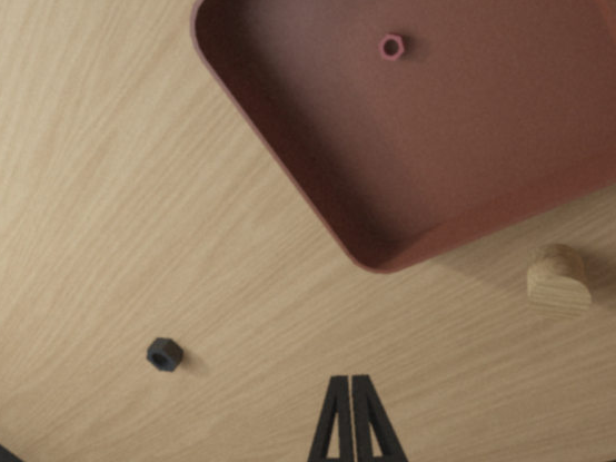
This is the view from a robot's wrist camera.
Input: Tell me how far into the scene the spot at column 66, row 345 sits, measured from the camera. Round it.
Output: Estimated at 0.56 meters.
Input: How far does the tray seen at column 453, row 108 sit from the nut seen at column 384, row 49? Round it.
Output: ~0.05 meters
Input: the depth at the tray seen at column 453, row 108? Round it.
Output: About 0.27 meters from the camera.
